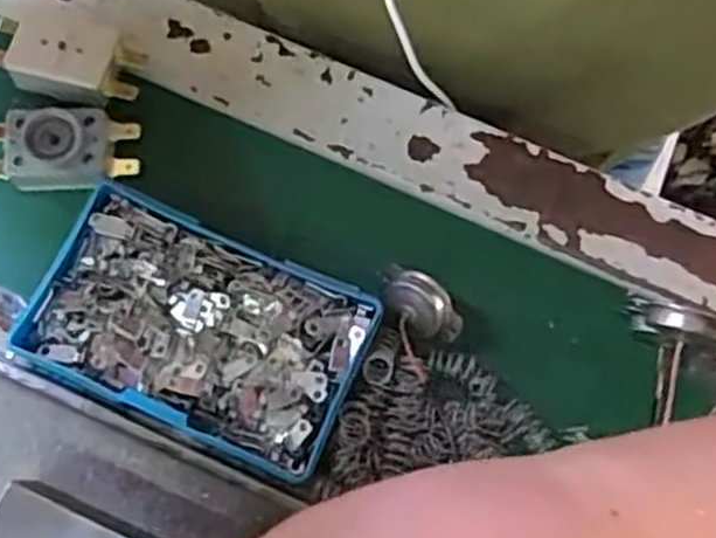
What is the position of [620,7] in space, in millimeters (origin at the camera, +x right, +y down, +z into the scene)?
(99, -98, 329)

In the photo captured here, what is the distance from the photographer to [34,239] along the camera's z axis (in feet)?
1.142

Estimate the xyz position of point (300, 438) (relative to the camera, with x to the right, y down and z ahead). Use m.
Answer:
(-0.020, 0.058, 0.301)

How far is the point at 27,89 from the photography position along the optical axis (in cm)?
34.1

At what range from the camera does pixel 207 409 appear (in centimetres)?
30.8

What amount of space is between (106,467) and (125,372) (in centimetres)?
3.8

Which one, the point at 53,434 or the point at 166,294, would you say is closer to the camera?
the point at 53,434

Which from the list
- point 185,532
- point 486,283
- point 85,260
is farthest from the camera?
point 486,283

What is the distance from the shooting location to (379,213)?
35.7cm

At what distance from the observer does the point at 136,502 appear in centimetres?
28.2

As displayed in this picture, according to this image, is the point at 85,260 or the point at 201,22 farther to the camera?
the point at 201,22

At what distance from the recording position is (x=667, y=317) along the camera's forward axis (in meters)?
0.279

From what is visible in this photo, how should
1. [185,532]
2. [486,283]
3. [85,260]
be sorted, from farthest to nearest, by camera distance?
1. [486,283]
2. [85,260]
3. [185,532]

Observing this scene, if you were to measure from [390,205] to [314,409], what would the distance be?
96 mm

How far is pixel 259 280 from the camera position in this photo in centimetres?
31.8

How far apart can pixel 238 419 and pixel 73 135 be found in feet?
0.408

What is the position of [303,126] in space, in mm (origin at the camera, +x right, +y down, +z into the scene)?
(-22, -57, 349)

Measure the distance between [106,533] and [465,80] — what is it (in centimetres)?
23.8

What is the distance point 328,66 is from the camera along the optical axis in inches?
14.05

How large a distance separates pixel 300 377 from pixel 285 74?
0.127 m

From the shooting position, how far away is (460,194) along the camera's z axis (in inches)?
13.61

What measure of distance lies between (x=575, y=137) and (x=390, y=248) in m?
0.115
